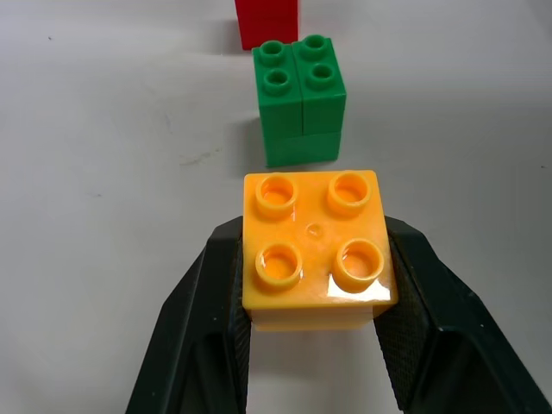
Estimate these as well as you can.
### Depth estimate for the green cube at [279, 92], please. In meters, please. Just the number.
0.117

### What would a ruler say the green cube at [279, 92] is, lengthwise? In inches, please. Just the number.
1.5

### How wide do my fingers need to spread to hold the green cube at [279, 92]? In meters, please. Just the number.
0.015

